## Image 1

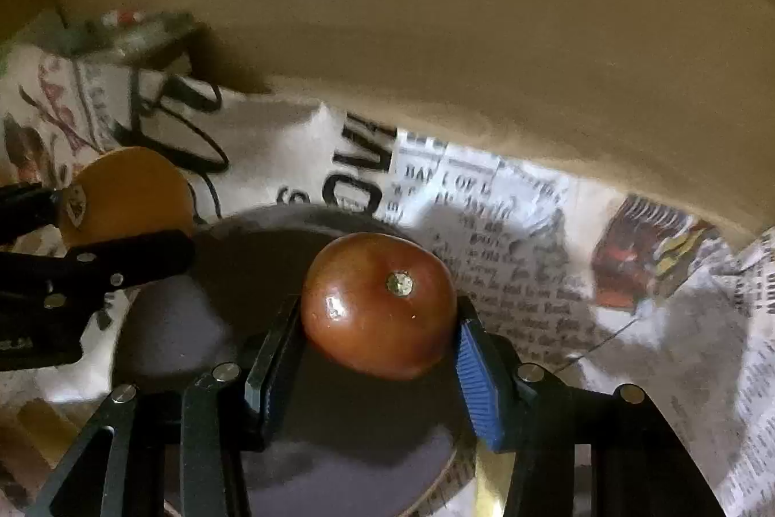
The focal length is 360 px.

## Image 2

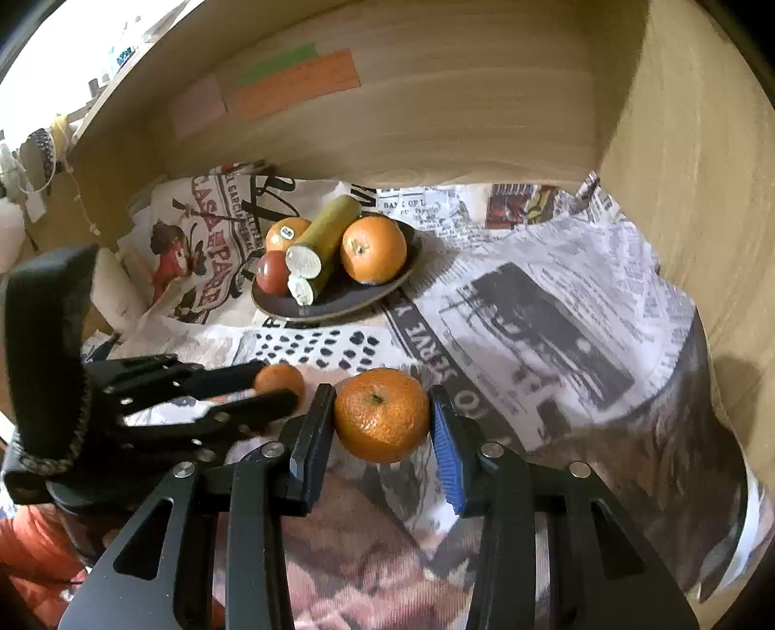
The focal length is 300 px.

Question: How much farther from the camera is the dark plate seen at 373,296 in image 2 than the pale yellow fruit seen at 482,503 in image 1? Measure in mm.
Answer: 147 millimetres

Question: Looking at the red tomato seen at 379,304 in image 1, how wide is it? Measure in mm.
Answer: About 47 millimetres

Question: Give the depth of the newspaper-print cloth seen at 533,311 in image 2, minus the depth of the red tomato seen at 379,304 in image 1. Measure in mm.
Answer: 135 millimetres

